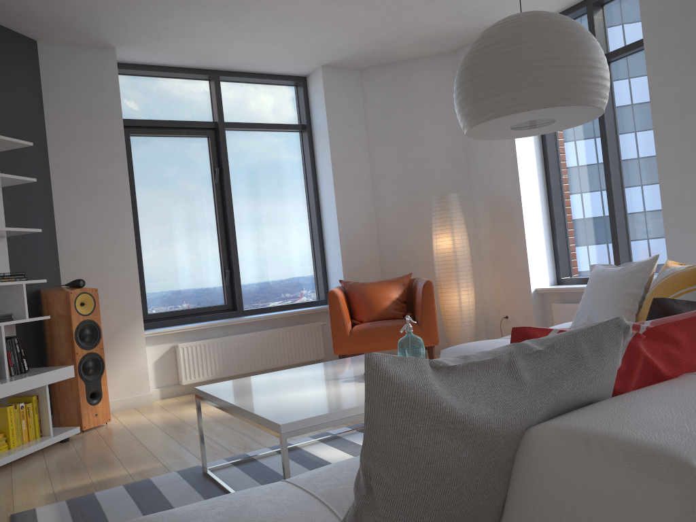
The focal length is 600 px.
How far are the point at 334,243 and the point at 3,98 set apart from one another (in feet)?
10.2

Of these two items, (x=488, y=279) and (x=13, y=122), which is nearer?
(x=13, y=122)

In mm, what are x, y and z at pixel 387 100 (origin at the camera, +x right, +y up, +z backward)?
(401, 1648, -6181)

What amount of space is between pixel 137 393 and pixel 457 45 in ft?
14.2

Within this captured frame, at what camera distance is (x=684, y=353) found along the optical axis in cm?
113

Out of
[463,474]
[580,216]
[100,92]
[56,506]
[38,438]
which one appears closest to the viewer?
[463,474]

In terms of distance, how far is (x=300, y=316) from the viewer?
5910 millimetres

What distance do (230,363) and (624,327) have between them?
4.74 meters

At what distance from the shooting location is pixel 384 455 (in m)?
0.86

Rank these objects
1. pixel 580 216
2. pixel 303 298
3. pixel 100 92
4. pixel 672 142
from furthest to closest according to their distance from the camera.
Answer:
pixel 303 298 → pixel 580 216 → pixel 100 92 → pixel 672 142

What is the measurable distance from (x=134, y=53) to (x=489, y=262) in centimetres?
374

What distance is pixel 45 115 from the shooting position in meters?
4.75

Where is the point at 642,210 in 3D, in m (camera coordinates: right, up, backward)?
(2.41, 0.41, -4.92)

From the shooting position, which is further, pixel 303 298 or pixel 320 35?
pixel 303 298

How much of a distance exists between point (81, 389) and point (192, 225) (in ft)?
6.56

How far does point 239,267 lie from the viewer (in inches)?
235

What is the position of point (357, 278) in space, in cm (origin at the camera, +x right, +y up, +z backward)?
(9, -17, -608)

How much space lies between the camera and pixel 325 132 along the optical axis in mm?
6074

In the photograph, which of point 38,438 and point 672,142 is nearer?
point 38,438

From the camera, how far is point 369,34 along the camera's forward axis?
5.34 m

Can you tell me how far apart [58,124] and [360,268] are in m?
3.00

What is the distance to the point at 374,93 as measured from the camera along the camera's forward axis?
6.22 metres

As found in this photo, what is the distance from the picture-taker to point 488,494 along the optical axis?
88 cm
